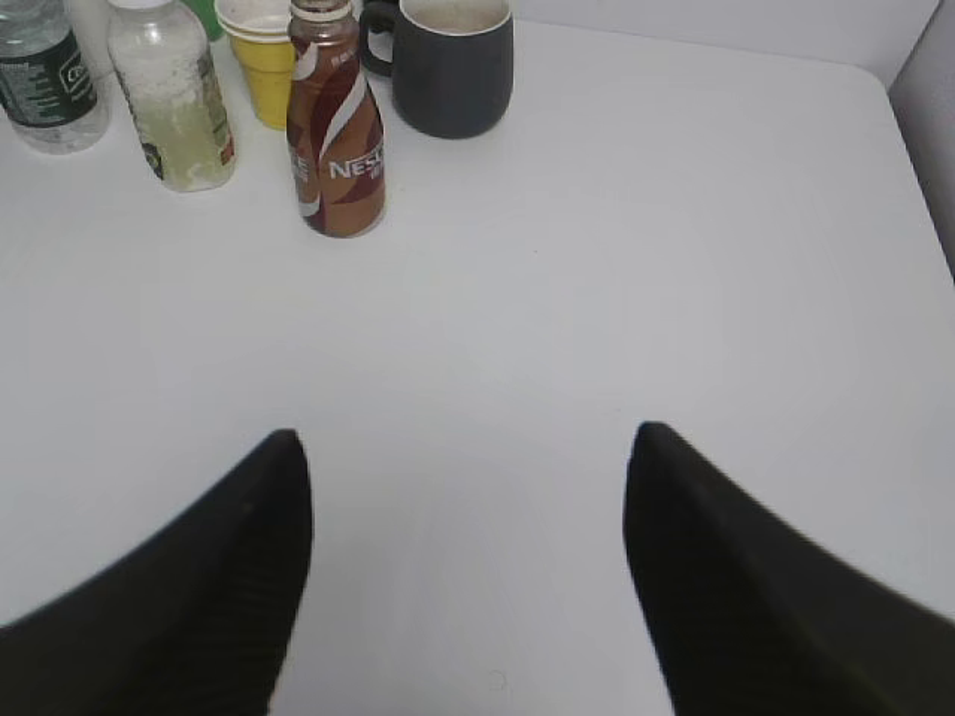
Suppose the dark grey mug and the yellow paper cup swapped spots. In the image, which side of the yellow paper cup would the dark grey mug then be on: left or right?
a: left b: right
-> a
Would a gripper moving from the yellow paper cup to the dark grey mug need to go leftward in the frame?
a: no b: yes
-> a
